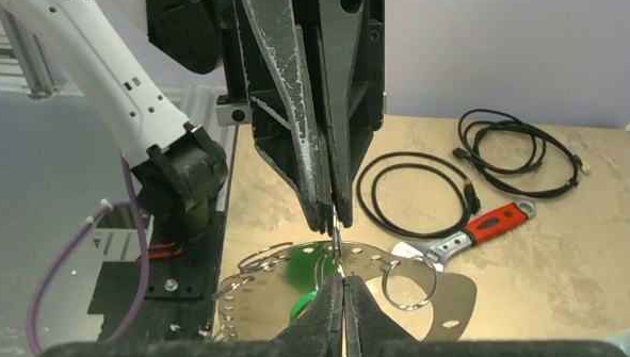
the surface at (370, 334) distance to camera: 86 mm
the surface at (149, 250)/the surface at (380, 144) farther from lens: the surface at (380, 144)
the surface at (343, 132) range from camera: 157 mm
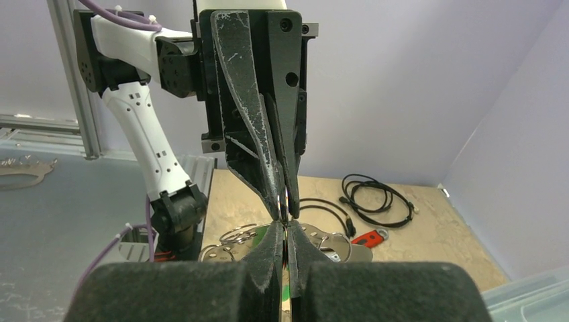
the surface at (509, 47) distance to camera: 721 mm
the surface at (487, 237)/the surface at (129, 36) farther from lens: the surface at (487, 237)
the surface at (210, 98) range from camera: 198 mm
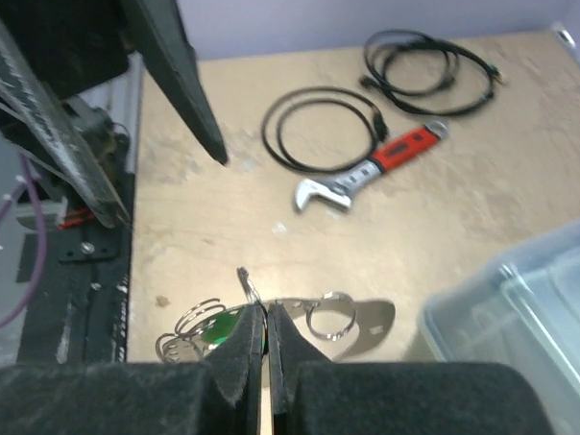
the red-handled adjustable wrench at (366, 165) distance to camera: 558 mm
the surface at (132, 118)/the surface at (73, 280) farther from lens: the surface at (132, 118)
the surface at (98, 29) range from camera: 163 mm
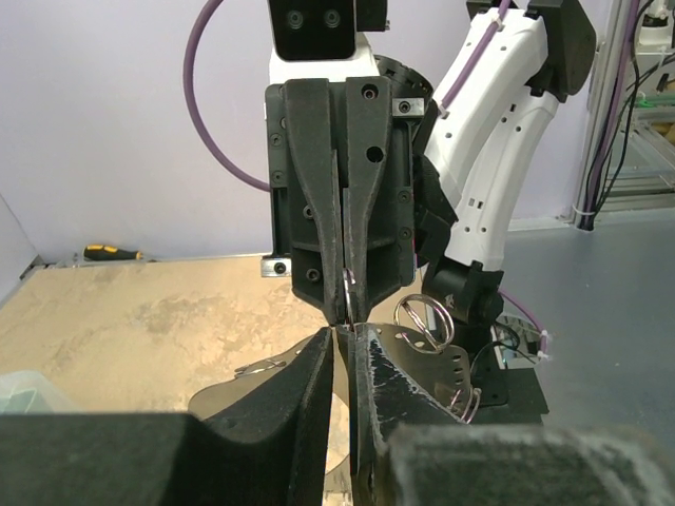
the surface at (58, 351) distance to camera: 693 mm
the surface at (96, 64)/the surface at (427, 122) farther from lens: the surface at (96, 64)
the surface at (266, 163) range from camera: 785 mm
